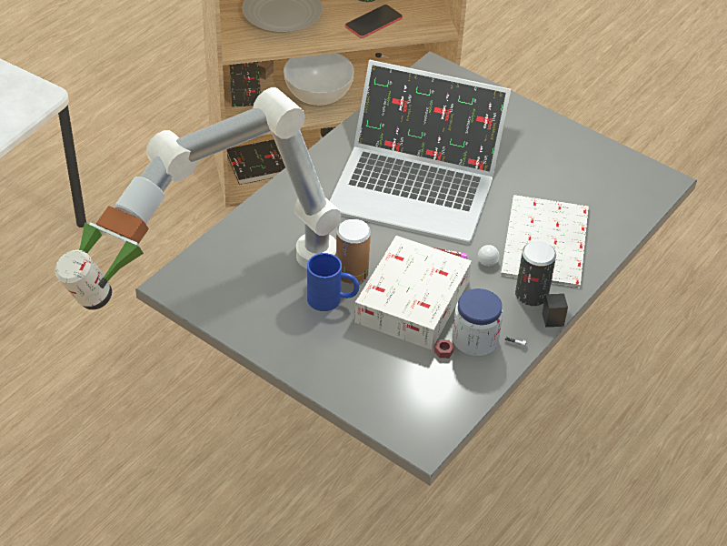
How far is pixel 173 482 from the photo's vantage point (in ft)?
10.54

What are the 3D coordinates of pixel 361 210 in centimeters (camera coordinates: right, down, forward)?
(-0.5, -12.9, 281.2)

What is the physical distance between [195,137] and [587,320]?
1563mm

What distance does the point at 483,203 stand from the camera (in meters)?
2.84

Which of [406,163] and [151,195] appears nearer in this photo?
[151,195]

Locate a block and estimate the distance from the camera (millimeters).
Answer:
[554, 310], 2588 millimeters

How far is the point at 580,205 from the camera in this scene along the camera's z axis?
284.8 centimetres

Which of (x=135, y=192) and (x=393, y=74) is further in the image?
(x=393, y=74)

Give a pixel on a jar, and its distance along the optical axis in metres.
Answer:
(477, 322), 2.495 metres

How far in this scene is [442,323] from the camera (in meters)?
2.58

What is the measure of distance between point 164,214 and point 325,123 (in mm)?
532

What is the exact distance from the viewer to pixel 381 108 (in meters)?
2.92

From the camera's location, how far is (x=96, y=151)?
4.01m

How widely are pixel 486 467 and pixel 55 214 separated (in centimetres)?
143.9

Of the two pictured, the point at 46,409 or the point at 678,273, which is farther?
the point at 678,273

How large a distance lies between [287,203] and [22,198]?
1313mm

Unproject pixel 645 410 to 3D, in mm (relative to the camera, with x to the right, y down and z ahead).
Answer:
(711, 347, 3410)

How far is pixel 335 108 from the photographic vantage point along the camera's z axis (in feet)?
12.39

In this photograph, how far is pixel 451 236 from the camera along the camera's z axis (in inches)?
109.01
